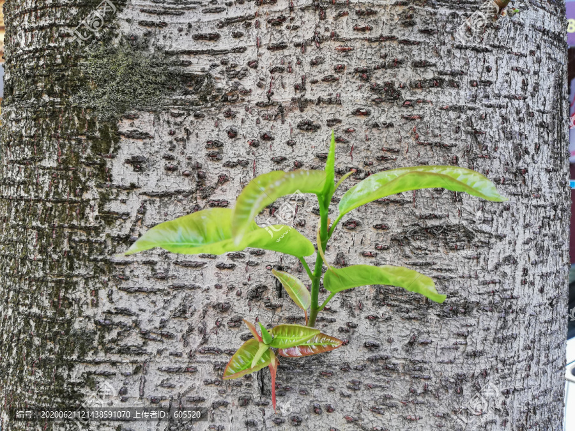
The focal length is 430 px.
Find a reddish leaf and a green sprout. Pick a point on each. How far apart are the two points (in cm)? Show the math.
Reddish leaf: pixel (312, 347), depth ≈ 25.0 cm
Green sprout: pixel (294, 244), depth ≈ 21.7 cm
Offset in the image plane ≈ 6.4 cm
Depth offset = 25.0 − 21.7 = 3.3 cm
Total distance = √(offset in the image plane² + depth offset²) = √(6.4² + 3.3²) = 7.2 cm
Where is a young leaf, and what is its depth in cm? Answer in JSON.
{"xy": [220, 236], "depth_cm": 19.7}
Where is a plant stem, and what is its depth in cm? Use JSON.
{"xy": [319, 264], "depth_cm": 23.1}
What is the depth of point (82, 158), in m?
0.300
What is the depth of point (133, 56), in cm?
29.8
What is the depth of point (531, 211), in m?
0.299
